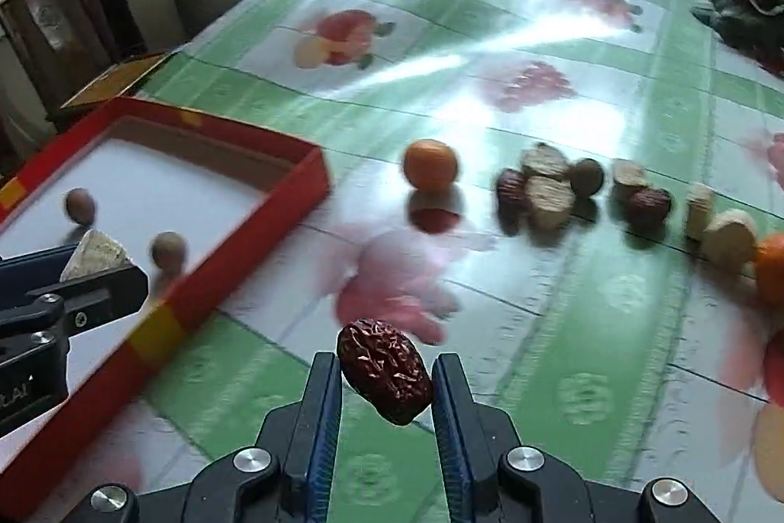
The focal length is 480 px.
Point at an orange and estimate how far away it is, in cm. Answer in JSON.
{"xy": [782, 256], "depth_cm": 15.7}
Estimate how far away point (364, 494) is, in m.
0.16
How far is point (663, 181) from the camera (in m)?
0.24
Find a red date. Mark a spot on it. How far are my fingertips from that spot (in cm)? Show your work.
Where the fingertips would meet: pixel (380, 380), depth ~ 12.9 cm
Red date: pixel (379, 361), depth ~ 11.7 cm
Ahead = object depth - fingertip depth = 11.7 - 12.9 = -1.2 cm
Right of the fingertips ~ 0.0 cm
Down from the fingertips ~ -0.8 cm
Distance = sqrt(ahead**2 + right**2 + down**2) = sqrt((-1.2)**2 + 0.0**2 + (-0.8)**2) = 1.4 cm
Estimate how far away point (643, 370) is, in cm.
16.9
